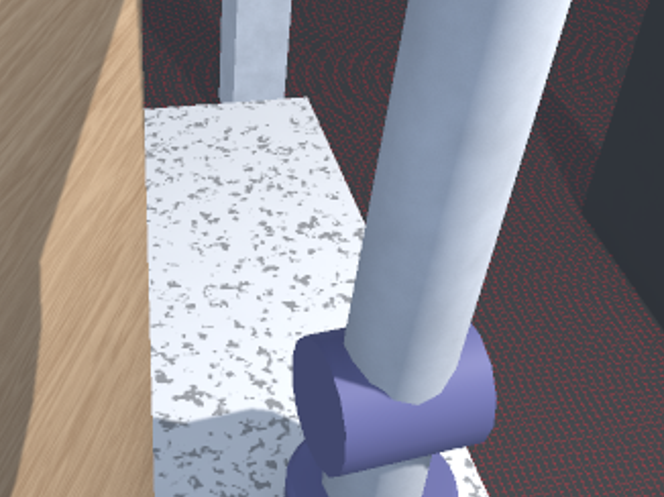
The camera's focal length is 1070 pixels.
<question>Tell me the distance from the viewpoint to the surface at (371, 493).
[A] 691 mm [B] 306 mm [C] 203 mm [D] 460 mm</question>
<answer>A</answer>
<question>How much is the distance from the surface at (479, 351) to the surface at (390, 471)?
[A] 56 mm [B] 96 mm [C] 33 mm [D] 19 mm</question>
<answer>B</answer>
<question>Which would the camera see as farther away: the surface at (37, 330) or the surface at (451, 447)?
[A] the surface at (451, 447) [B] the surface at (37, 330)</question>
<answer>A</answer>
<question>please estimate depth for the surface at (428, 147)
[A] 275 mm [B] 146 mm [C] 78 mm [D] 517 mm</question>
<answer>D</answer>
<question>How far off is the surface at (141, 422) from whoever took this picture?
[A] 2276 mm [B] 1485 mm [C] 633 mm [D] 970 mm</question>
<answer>C</answer>
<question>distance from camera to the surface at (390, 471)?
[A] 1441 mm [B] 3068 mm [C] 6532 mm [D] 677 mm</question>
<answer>D</answer>
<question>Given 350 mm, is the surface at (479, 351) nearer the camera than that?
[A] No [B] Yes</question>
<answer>A</answer>
